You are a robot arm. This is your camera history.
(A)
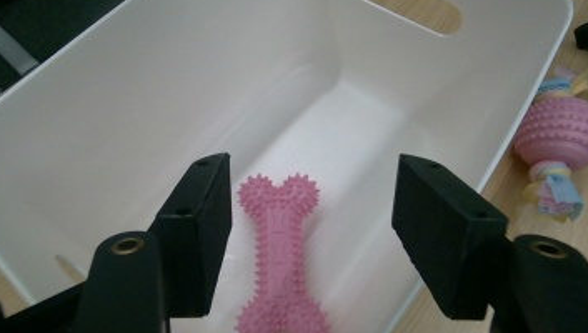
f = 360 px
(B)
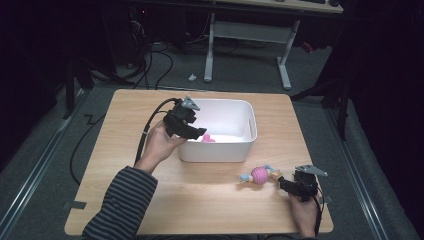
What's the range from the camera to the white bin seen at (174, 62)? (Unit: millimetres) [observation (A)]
228
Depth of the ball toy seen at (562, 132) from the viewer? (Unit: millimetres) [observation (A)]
257
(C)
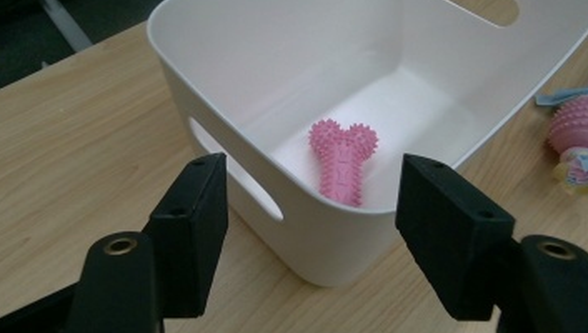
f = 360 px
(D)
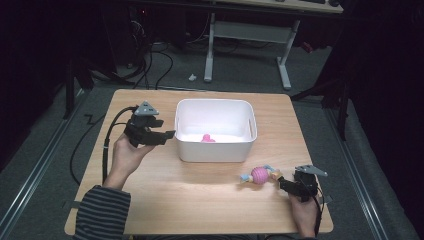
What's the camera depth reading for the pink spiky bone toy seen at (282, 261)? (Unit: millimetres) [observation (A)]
229
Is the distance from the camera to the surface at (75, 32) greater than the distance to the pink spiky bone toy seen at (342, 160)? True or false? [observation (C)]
true
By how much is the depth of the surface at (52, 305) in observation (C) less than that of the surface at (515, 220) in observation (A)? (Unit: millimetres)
221
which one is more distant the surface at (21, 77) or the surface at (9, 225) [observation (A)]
surface at (21, 77)
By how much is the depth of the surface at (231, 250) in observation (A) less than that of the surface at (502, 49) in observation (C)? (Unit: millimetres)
43
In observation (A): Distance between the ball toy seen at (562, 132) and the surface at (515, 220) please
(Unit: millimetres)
72
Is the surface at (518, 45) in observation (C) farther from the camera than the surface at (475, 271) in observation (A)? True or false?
true
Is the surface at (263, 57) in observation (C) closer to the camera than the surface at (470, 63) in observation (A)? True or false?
false
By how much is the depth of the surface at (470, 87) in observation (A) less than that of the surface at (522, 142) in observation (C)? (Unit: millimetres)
103
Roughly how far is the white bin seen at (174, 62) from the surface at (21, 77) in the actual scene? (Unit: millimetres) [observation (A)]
1274
